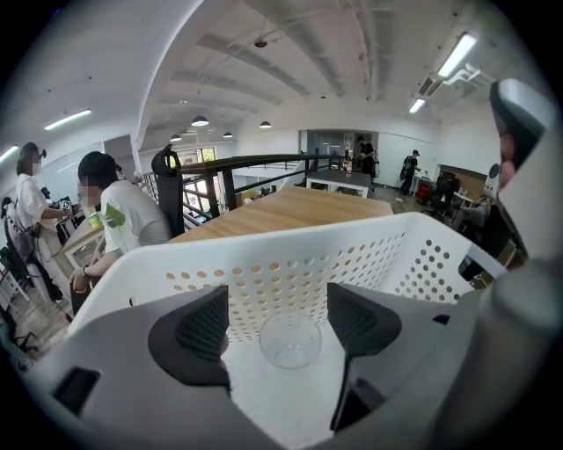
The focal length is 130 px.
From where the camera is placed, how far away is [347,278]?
0.151 m

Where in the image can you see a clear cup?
(289, 340)

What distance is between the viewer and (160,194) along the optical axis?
2.444 feet

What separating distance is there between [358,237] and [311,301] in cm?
9.7

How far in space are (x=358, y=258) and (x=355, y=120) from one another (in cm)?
678.6

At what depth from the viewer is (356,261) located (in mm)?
141

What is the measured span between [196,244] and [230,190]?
37.55 inches

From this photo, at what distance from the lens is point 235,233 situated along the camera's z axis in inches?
20.40

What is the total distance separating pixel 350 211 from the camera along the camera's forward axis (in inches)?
27.02

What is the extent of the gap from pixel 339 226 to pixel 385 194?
220.44 inches

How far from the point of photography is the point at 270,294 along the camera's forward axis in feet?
0.428

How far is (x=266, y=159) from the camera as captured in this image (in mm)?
1189

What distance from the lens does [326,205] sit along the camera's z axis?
0.765 metres

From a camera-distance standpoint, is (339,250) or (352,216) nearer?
(339,250)

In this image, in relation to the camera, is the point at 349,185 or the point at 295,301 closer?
the point at 295,301

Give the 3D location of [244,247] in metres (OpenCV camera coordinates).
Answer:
(-0.028, 0.020, 0.102)

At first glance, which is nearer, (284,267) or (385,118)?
(284,267)

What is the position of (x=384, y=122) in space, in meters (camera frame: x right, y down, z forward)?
(4.299, -4.084, 3.784)
